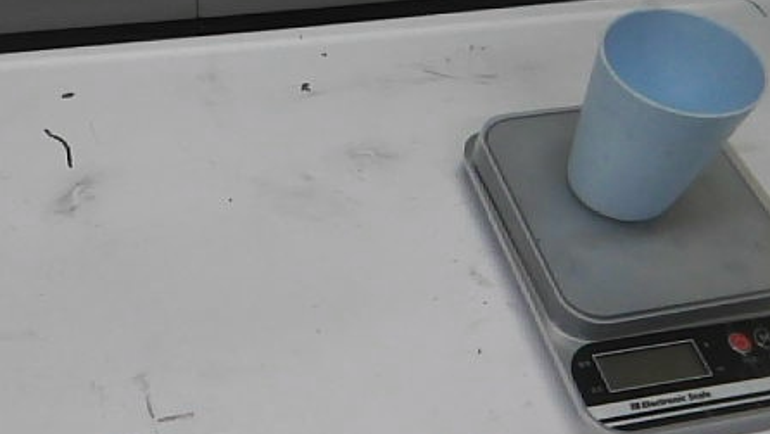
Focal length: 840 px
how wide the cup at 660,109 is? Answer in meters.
0.064m.
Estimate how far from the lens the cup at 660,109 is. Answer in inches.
14.5in.
